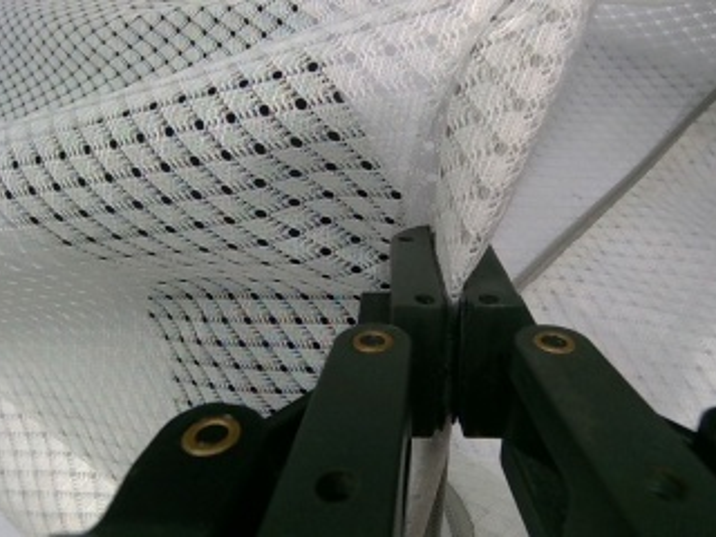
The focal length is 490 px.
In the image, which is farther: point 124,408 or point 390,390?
point 124,408

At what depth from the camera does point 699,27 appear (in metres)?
0.233

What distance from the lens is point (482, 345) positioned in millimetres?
78

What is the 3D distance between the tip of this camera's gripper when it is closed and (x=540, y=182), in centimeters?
11.9

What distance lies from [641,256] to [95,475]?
0.700 feet

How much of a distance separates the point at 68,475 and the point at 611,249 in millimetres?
214

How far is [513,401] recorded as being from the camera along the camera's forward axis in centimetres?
7.4

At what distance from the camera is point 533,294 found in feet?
0.598

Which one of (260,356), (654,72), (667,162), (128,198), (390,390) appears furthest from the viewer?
(654,72)

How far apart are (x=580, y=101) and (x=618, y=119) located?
0.065 ft

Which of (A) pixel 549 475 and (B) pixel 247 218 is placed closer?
(A) pixel 549 475

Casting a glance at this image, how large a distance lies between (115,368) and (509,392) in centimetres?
13.4

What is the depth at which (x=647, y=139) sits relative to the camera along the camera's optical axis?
0.674 ft

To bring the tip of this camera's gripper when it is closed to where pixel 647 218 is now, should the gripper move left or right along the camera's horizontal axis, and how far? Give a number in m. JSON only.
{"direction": "right", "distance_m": 0.099}

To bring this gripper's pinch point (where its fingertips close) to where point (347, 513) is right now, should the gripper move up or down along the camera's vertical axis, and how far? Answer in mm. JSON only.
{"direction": "down", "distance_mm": 22}

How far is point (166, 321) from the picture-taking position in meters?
0.155

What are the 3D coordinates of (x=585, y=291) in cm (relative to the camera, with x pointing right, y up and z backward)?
(8.7, -0.9, -17.9)

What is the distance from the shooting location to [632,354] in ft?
0.544

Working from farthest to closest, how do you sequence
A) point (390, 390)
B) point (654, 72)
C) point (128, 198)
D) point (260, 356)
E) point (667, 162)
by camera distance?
point (654, 72), point (667, 162), point (260, 356), point (128, 198), point (390, 390)

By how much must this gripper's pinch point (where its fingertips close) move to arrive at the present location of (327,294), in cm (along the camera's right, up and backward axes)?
(-2.8, -0.5, -2.7)

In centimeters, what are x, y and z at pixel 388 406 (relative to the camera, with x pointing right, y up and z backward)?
(0.4, -1.7, -6.0)

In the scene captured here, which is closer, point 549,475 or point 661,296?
point 549,475

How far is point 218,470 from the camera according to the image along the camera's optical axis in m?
0.053

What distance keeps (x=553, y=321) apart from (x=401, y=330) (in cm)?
11.7

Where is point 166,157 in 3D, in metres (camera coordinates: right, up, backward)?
(-0.040, 0.023, -0.106)

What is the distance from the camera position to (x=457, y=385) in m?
0.081

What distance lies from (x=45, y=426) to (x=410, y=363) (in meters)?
0.159
